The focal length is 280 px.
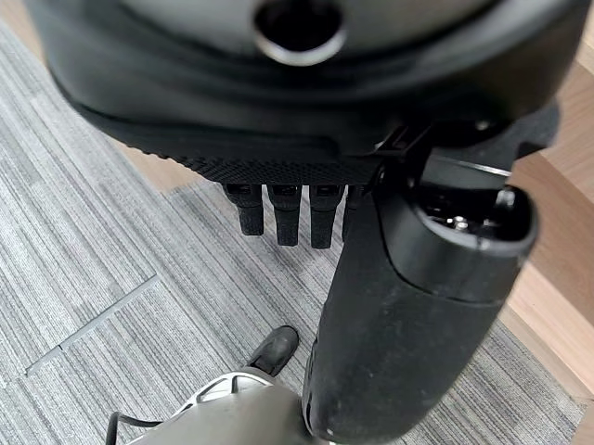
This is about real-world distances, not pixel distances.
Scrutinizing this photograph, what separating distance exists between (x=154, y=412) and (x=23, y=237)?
470mm

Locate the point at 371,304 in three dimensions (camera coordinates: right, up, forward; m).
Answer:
(0.014, -0.016, 0.064)

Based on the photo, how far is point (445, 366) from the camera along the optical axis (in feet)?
0.209

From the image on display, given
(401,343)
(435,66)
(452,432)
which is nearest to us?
(435,66)

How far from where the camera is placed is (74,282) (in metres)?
0.583

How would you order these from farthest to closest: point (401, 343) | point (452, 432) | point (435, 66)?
point (452, 432) → point (401, 343) → point (435, 66)

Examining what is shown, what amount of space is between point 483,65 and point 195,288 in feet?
2.042

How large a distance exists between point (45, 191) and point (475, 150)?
860 mm

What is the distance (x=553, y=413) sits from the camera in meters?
0.537

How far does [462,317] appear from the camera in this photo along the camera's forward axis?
56 millimetres

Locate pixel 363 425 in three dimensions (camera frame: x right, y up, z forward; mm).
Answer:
(15, -54, 79)

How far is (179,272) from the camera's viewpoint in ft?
1.949

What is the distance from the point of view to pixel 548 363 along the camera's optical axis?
546 millimetres

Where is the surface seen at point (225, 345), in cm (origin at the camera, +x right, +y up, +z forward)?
(-16.8, -22.4, 55.9)

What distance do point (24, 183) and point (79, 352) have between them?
414 mm

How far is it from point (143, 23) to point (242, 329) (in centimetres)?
58.4

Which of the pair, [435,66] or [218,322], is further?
[218,322]

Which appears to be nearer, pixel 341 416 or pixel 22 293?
pixel 341 416

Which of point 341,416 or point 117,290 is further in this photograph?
point 117,290

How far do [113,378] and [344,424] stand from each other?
2.087 feet

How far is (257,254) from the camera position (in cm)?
60.8

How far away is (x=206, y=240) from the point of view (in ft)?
2.012

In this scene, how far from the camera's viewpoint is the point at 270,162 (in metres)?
0.075
